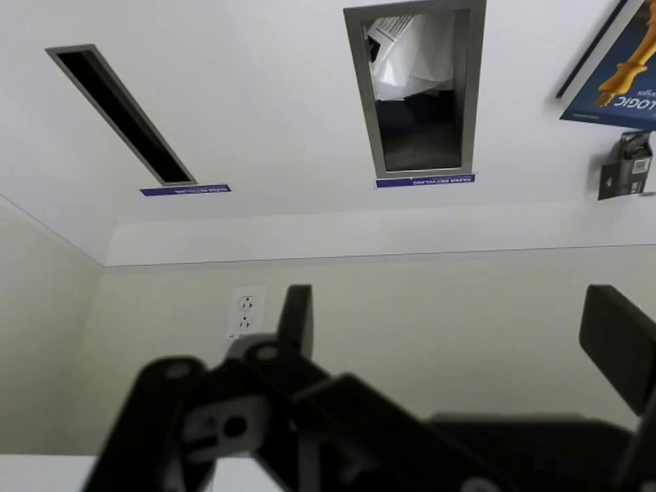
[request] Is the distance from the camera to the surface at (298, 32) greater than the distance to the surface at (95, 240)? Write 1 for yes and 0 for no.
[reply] 0
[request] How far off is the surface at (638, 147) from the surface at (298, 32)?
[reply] 54.0 cm
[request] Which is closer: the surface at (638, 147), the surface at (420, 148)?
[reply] The surface at (638, 147)
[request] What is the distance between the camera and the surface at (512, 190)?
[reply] 90.8 cm
